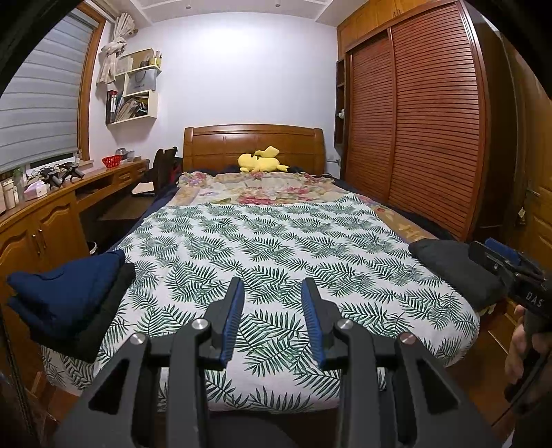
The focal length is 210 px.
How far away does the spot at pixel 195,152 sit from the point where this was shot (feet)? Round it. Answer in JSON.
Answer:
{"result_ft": 6}
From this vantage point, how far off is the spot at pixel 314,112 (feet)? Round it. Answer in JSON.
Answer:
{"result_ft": 7}
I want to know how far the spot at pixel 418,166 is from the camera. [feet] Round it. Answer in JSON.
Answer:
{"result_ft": 3}
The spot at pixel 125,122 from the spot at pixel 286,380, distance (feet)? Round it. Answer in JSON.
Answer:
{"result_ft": 8}
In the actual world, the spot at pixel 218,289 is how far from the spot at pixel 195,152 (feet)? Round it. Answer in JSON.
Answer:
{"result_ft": 6}
